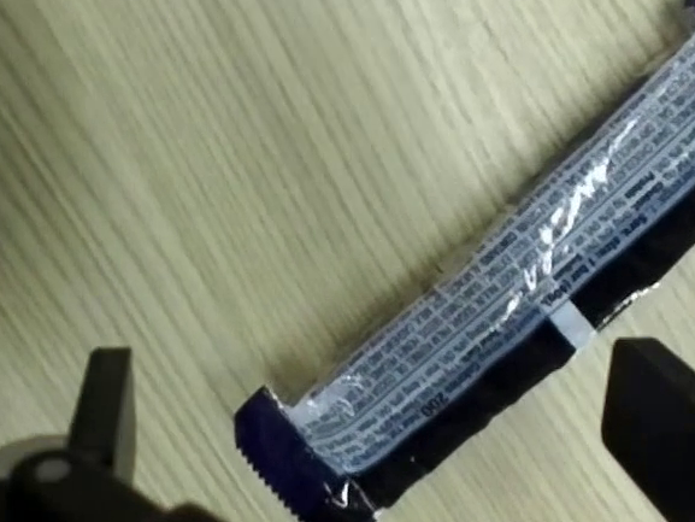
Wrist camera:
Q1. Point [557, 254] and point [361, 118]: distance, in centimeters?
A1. 5.6 cm

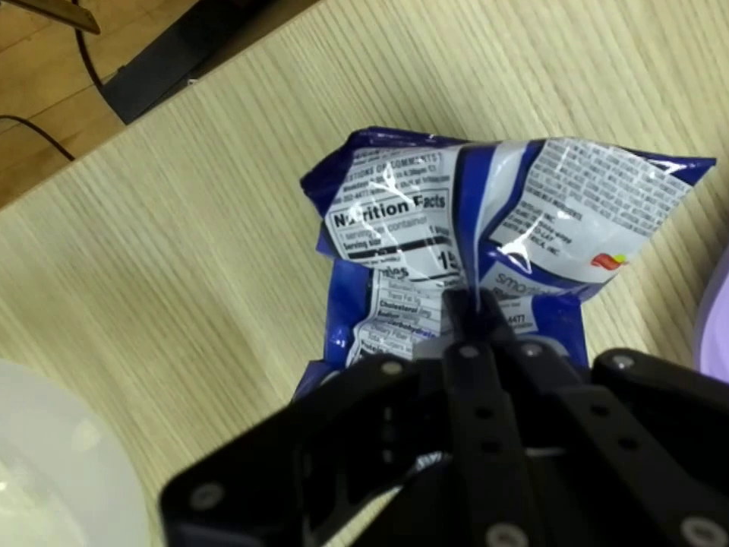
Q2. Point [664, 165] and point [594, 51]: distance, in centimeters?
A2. 10.8 cm

